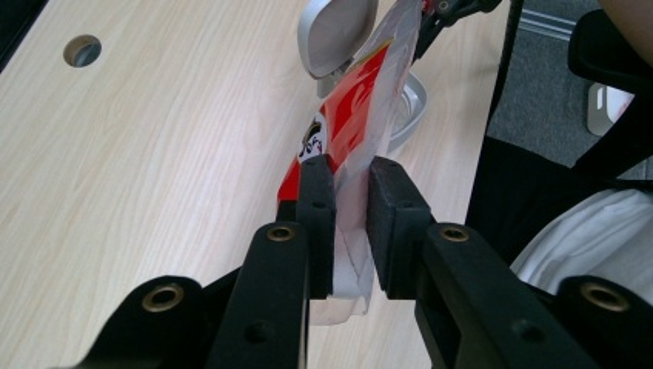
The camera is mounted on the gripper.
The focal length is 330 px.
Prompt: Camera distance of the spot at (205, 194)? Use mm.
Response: 376

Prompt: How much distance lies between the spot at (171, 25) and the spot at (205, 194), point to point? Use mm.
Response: 244

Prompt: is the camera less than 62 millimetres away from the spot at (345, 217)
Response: no

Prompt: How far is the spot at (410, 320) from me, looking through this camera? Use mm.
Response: 335

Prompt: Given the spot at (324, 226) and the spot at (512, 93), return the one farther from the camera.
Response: spot at (512, 93)

